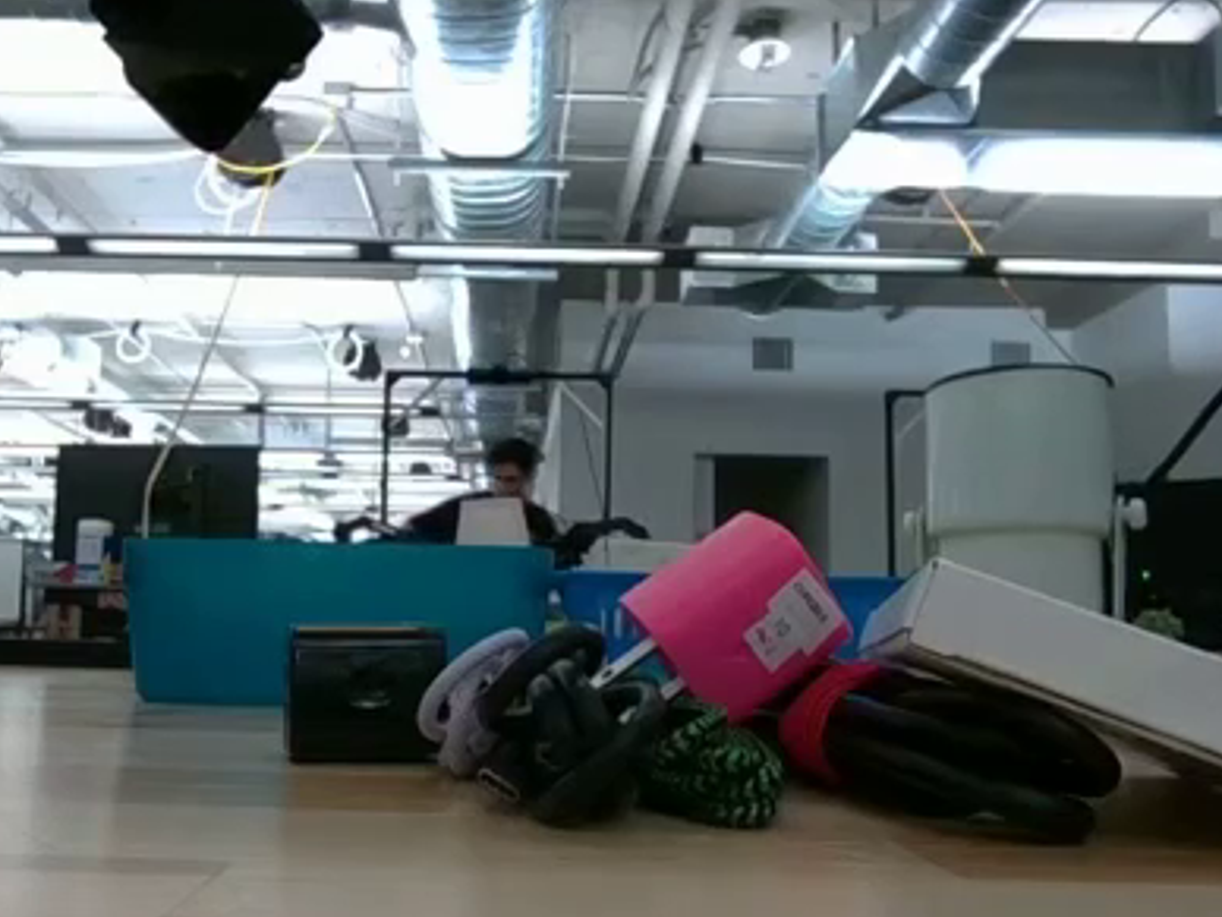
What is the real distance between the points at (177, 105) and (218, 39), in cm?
6.9
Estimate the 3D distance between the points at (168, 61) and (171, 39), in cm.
1.5
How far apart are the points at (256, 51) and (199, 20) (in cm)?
2.1
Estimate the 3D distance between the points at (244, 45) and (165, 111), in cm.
7.4
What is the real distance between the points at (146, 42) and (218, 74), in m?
0.073
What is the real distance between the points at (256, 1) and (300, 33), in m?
0.020
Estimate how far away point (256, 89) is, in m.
0.358
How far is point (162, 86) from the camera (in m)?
0.319
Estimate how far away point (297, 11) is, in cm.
26.9
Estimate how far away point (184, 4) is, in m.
0.288
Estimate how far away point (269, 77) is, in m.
0.359
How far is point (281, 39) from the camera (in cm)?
26.8
